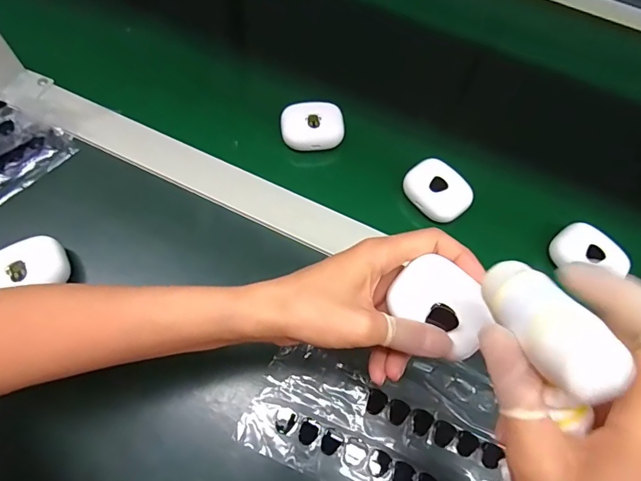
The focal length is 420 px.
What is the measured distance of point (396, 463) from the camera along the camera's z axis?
0.302 m

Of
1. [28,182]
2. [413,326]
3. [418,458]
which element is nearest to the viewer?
[413,326]

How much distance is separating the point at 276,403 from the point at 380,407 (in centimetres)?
7.8

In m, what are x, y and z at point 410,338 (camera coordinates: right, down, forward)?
(0.047, 0.051, 0.219)

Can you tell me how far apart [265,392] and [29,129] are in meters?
0.320

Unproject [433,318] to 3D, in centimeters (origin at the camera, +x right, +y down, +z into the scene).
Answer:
(6.1, 4.3, 22.9)

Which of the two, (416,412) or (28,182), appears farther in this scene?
(28,182)

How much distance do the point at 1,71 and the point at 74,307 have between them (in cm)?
32.4

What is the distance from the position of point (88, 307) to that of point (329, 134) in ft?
0.848

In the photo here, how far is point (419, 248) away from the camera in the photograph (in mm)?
236

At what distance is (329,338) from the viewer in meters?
0.208

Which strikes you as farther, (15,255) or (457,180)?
(457,180)

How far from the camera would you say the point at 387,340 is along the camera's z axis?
0.700 feet

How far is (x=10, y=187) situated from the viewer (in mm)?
372

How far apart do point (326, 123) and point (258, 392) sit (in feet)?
0.808

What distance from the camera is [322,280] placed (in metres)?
0.221

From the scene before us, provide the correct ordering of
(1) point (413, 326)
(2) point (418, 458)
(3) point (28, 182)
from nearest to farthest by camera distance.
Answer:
(1) point (413, 326) < (2) point (418, 458) < (3) point (28, 182)

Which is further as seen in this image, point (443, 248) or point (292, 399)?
point (292, 399)

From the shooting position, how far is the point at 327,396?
315 mm

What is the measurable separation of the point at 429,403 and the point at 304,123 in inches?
10.48

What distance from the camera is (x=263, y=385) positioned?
317 millimetres

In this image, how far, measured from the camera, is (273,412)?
30.9 centimetres

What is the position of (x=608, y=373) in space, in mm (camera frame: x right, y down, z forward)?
(95, 44, 138)
